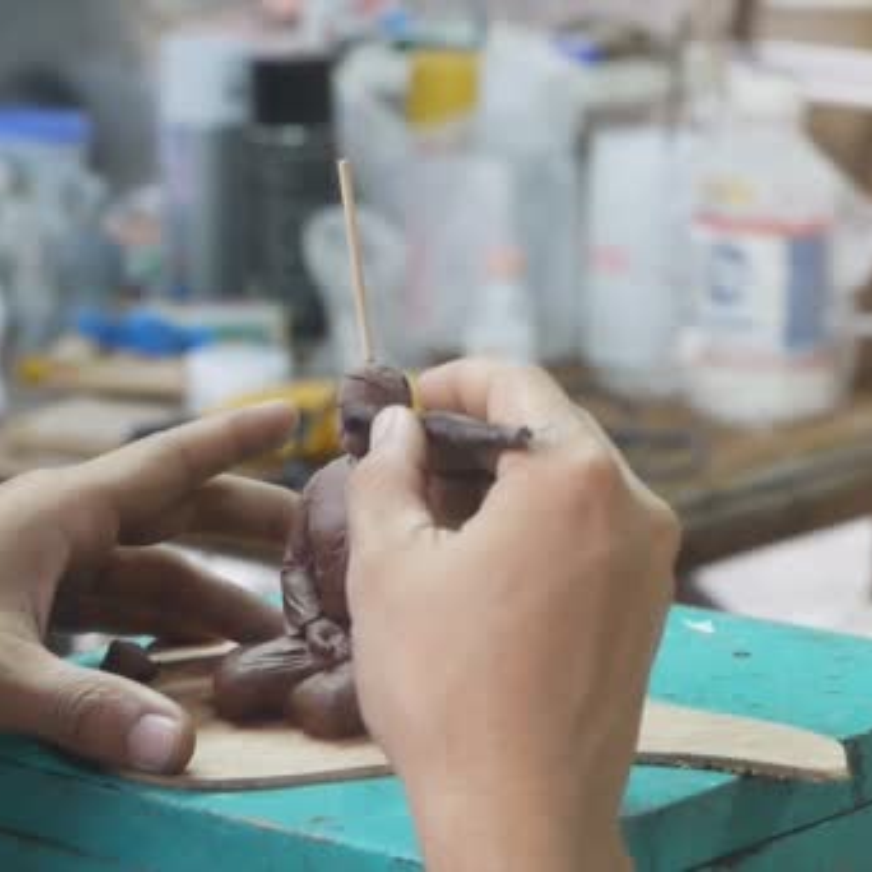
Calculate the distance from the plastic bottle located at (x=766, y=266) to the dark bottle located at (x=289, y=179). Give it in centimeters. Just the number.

38.0

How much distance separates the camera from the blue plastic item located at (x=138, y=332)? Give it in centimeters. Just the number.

243.7

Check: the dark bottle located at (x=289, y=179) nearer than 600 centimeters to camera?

Yes.

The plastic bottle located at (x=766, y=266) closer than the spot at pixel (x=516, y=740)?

No.

